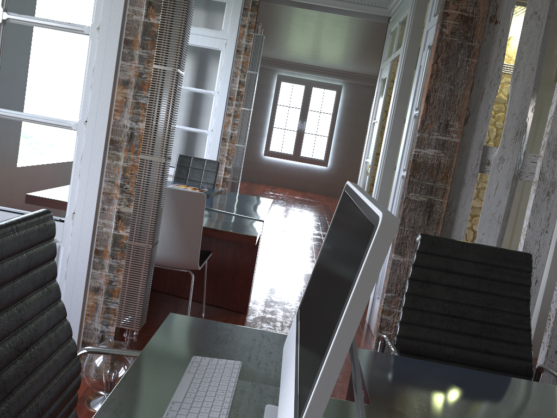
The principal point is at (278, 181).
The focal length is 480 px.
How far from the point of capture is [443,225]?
2.08 meters

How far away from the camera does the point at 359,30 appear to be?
721cm

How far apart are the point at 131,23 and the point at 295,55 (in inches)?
338

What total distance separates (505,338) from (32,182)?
2.09 metres

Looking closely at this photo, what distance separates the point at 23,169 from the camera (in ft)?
7.32

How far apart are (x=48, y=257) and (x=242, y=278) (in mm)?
2344

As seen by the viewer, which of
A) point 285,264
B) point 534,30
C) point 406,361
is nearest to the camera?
point 406,361

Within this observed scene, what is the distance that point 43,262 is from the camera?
1.10 metres

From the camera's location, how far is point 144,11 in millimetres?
2102

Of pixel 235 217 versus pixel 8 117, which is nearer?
pixel 8 117

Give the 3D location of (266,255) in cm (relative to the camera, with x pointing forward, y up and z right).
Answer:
(510, -78, -13)

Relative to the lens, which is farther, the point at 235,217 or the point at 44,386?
the point at 235,217

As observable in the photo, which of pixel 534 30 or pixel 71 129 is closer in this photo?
pixel 534 30

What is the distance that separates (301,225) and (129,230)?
511cm

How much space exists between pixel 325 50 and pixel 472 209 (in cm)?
485

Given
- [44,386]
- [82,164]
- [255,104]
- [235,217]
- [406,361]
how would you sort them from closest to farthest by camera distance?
[44,386] < [406,361] < [82,164] < [235,217] < [255,104]

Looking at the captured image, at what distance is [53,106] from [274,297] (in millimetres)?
2301

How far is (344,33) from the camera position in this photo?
755cm

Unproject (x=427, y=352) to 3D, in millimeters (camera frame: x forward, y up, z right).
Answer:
(1692, -598, 523)

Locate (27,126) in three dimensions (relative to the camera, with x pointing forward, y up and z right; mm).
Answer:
(2213, 255, -1153)

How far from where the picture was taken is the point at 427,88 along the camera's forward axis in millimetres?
1989

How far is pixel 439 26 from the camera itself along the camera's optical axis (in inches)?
77.5

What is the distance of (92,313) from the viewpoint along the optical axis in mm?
2241
